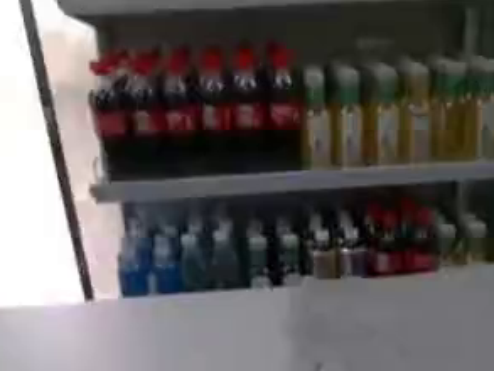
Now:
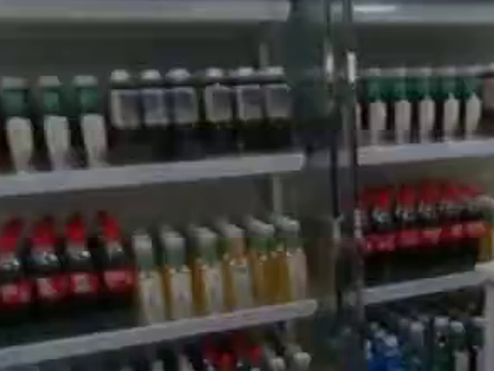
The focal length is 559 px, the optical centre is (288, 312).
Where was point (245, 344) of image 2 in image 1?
[411, 206]
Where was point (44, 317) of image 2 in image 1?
[206, 151]
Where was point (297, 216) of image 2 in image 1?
out of view
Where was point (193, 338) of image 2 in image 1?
[357, 191]
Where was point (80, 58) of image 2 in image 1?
out of view
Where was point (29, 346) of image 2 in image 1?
[191, 179]
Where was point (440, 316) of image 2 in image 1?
out of view
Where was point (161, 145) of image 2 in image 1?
out of view
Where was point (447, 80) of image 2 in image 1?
out of view
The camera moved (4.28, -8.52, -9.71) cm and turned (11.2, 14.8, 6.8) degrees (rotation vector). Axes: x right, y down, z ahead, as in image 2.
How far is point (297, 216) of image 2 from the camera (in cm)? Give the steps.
Match in image 1: out of view, so can't triangulate
Estimated depth ≈ 142.7 cm
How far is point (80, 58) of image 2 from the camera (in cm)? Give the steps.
Match in image 1: out of view, so can't triangulate
Estimated depth ≈ 140.5 cm
